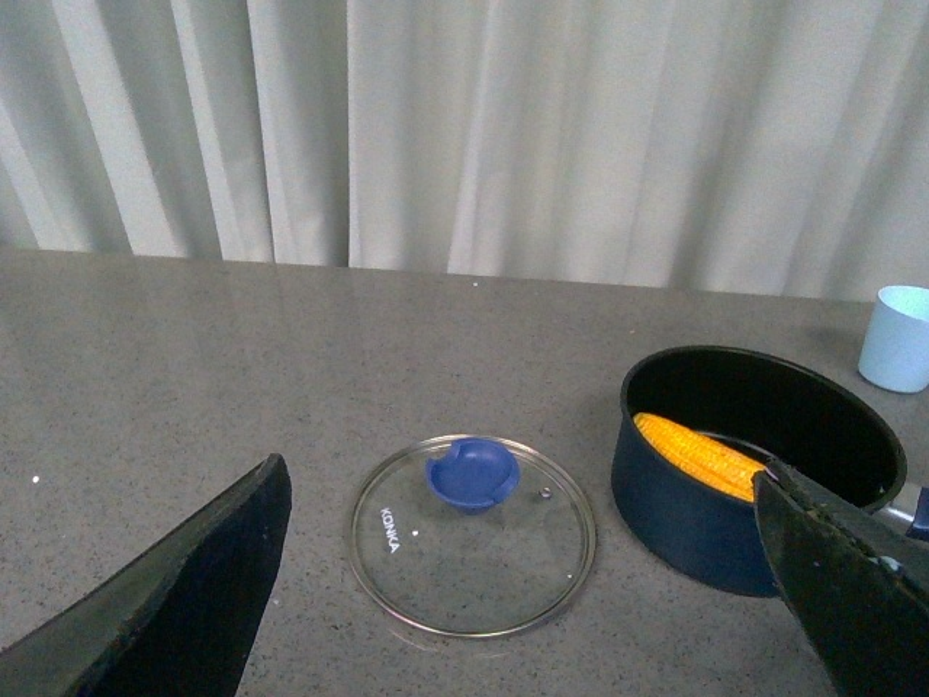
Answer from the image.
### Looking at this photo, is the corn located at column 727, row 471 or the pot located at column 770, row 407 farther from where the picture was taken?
pot

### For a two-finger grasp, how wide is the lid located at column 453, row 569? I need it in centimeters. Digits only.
16.5

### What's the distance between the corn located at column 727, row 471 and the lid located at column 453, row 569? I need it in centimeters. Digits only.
18.6

